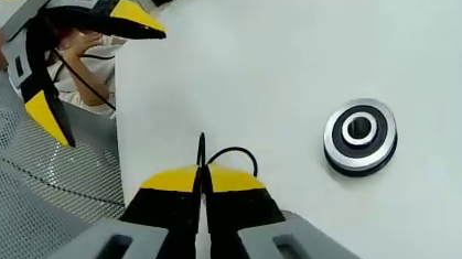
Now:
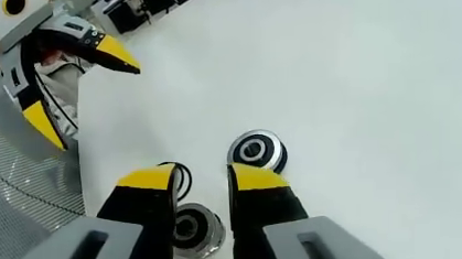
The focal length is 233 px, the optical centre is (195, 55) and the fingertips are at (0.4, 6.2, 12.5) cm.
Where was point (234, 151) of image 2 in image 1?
[333, 128]
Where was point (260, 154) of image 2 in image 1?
[371, 135]
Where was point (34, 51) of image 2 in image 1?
[47, 35]
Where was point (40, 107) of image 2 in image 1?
[42, 98]
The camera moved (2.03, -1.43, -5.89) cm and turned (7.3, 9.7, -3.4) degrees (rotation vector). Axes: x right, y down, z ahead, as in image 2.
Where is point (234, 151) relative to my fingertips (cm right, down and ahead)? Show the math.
Match in image 1: (333, 128)
Lens distortion: too large to triangulate
Depth by eye ≈ 16.5 cm
Right of the camera ≈ 2.9 cm
Down from the camera ≈ 7.3 cm
Offset = (right, down, depth) - fingertips = (2.9, 7.3, 16.5) - (0.4, 6.2, 12.5) = (2.5, 1.1, 4.0) cm
Between the fingers? no
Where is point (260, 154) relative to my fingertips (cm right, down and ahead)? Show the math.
Match in image 1: (371, 135)
Lens distortion: too large to triangulate
Depth by eye ≈ 14.8 cm
Right of the camera ≈ 4.5 cm
Down from the camera ≈ 6.9 cm
Offset = (right, down, depth) - fingertips = (4.5, 6.9, 14.8) - (0.4, 6.2, 12.5) = (4.1, 0.7, 2.3) cm
Between the fingers? no
